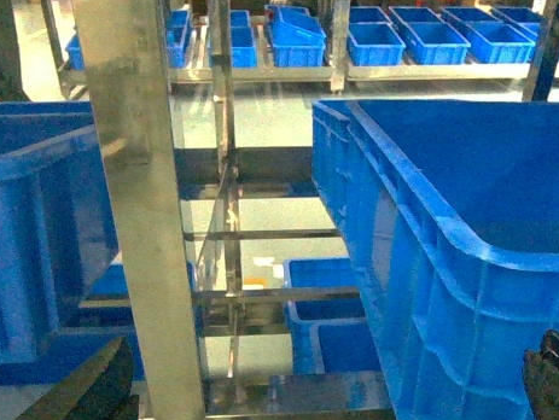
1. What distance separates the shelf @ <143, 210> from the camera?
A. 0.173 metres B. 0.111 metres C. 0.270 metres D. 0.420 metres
C
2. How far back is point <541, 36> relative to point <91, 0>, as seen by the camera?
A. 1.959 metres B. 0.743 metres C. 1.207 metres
B
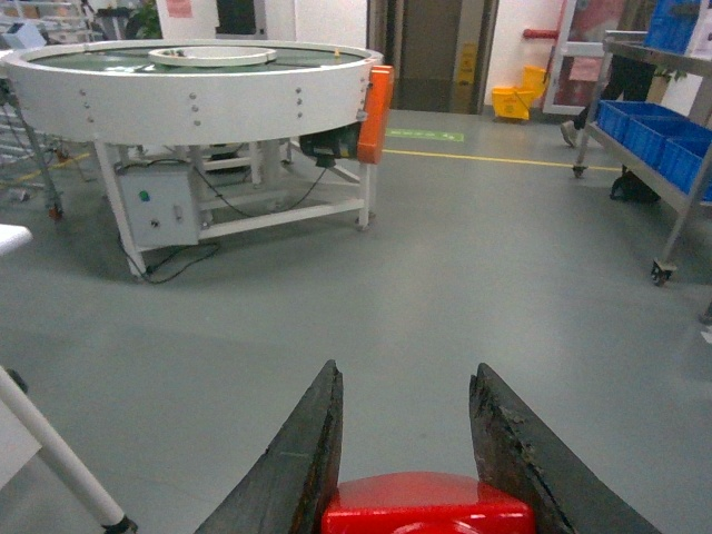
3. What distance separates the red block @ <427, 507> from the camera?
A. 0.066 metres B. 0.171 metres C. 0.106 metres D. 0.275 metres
A
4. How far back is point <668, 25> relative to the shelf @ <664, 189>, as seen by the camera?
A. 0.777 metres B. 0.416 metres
B
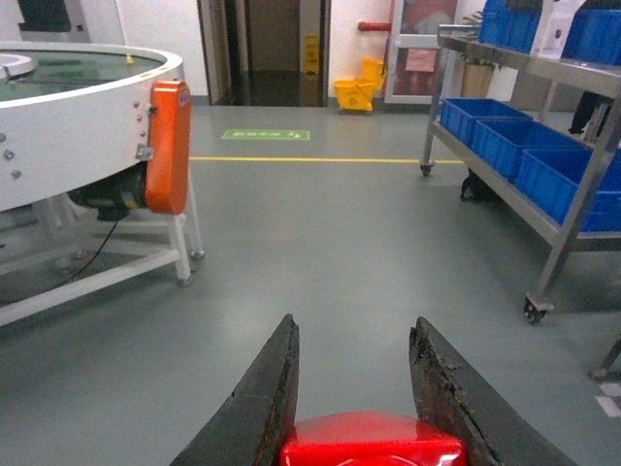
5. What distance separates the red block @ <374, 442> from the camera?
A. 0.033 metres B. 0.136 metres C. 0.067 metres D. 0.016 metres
C
